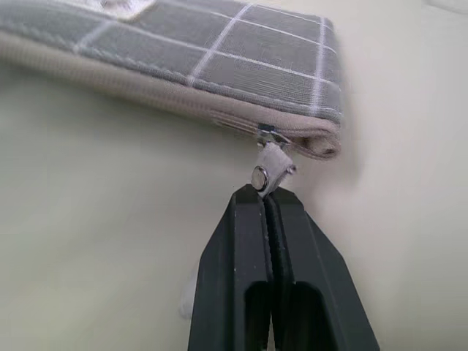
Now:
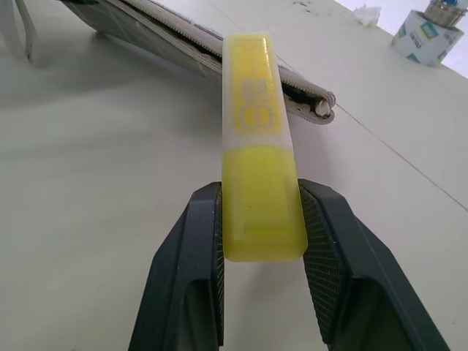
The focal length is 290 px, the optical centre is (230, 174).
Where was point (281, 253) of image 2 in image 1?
moved
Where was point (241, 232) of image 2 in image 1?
moved
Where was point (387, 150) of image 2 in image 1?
out of view
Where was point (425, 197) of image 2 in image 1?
out of view
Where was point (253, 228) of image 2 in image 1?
moved
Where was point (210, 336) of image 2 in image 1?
on the gripper
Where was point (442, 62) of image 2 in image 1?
out of view
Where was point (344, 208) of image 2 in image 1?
on the gripper
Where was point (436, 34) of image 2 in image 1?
out of view
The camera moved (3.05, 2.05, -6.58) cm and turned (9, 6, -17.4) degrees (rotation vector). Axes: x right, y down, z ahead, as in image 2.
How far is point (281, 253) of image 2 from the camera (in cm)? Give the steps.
Match in image 1: it moved, so can't triangulate
Depth ≈ 8.1 cm
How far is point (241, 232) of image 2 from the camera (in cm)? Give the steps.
Match in image 1: it moved, so can't triangulate
Depth ≈ 8.2 cm
